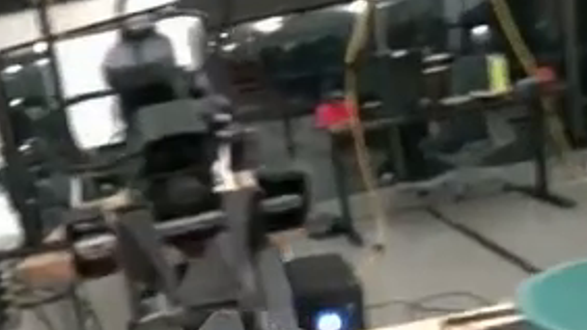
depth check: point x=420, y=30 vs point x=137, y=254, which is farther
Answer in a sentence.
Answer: Point x=420, y=30 is the more distant one.
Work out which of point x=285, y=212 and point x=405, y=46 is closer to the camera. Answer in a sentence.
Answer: I'd say point x=285, y=212.
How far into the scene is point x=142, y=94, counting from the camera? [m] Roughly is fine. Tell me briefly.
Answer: Somewhere near 0.47 m.
